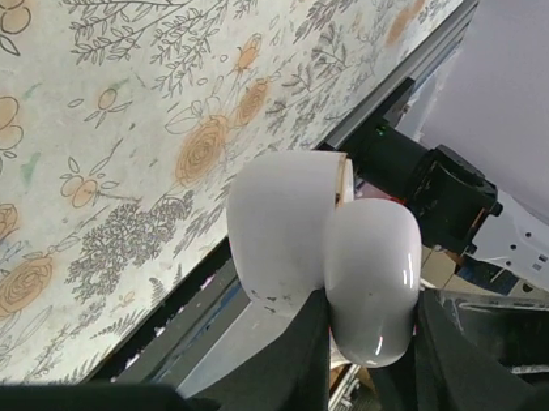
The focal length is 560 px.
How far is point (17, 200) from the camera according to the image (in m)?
0.21

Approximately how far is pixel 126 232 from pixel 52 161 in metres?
0.08

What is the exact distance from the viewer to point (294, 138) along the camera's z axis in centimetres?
41.3

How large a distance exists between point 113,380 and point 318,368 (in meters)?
0.30

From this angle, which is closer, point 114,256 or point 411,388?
point 411,388

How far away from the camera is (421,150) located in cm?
55.5

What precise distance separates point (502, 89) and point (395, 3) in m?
0.42

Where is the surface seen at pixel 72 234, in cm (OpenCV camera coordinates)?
(-8.0, 1.2, 24.8)

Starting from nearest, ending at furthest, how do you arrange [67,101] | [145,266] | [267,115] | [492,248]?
[67,101]
[145,266]
[267,115]
[492,248]

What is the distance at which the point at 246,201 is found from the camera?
0.14 meters

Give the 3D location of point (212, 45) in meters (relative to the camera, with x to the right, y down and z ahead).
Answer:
(-0.025, -0.070, 0.256)

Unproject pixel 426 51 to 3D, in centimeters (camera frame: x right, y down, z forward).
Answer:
(17.5, -17.8, 63.0)

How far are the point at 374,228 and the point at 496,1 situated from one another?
2.326 ft

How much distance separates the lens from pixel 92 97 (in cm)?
21.1

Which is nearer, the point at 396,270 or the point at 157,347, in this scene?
the point at 396,270

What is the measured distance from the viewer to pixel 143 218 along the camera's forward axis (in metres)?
0.29

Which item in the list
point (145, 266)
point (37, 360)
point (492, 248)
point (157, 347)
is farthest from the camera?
point (492, 248)

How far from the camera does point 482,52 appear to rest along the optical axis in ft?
2.53

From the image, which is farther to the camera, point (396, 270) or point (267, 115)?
point (267, 115)

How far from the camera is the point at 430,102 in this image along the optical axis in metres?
0.83

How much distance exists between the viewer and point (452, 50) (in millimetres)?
750

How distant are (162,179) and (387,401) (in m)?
0.16

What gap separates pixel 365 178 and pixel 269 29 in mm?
304
